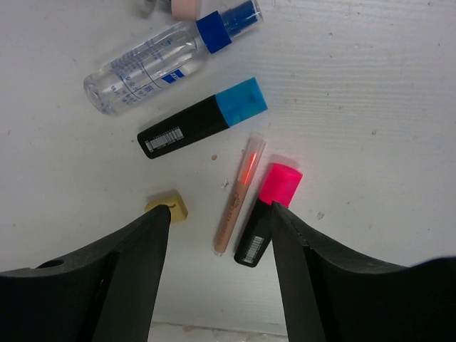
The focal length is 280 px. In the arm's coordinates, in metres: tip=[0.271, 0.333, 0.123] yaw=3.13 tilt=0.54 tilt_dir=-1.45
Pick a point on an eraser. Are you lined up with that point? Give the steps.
Eraser: at (186, 10)
Going straight down, the gripper lands at: (232, 158)
Gap right in the picture ≈ -0.026 m
Gap up in the picture ≈ 0.107 m
Picture right, in the arm's axes = (cos(yaw), sin(yaw)) = (cos(3.13), sin(3.13)) = (-1.000, 0.012)
Picture up, in the arm's axes = (-sin(yaw), cos(yaw)) = (-0.012, -1.000)
Move = gap right · picture right + gap up · picture up = -0.026 · (-1.000, 0.012) + 0.107 · (-0.012, -1.000) = (0.025, -0.107) m
Target = tip + move = (0.271, 0.333) + (0.025, -0.107) = (0.296, 0.226) m
Length of the move = √(0.025² + (-0.107)²) = 0.110 m
Lined up (within 0.02 m)? 0.110 ≥ 0.02, so no
